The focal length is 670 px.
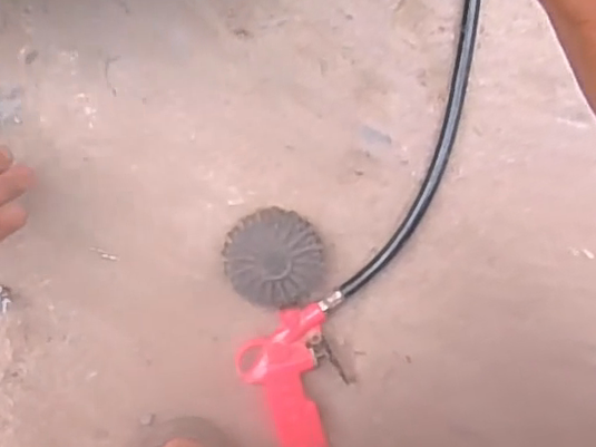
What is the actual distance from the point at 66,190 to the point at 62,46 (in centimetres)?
10.7

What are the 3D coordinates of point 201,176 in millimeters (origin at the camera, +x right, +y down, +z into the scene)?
(-74, -36, 502)

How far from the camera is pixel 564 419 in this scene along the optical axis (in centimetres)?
55.8

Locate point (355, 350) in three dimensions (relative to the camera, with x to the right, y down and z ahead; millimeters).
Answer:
(45, 100, 534)

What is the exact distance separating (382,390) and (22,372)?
0.290 metres

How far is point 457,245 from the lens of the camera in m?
0.527

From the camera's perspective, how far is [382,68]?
50.4 cm

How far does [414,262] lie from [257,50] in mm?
198

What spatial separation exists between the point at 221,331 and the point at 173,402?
7.2 centimetres

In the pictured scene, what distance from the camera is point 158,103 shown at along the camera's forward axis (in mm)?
492

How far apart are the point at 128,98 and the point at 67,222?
10.6 centimetres

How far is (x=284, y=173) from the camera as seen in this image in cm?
50.6

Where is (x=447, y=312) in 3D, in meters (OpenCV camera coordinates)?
(0.115, 0.070, 0.540)

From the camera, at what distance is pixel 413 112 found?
50.9 centimetres

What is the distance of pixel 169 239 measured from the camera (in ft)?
1.662

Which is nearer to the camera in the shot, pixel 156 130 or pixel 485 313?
pixel 156 130

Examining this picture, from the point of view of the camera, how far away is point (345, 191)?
515 mm

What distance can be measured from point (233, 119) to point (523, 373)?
11.95 inches

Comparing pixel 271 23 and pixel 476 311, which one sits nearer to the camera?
pixel 271 23

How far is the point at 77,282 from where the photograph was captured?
0.507m

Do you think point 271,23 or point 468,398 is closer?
point 271,23
